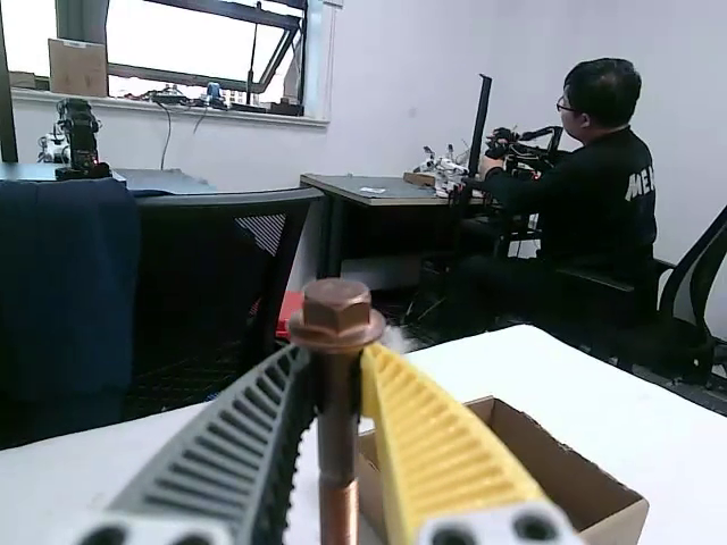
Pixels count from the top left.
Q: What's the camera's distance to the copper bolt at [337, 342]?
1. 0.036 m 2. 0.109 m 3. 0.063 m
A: 2
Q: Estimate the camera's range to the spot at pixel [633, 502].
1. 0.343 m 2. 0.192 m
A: 1
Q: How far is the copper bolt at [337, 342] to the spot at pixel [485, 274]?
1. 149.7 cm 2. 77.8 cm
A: 1
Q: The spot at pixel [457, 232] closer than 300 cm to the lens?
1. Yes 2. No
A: 1
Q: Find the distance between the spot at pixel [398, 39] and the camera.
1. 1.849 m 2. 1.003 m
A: 1
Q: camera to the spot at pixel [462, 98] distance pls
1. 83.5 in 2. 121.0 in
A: 1
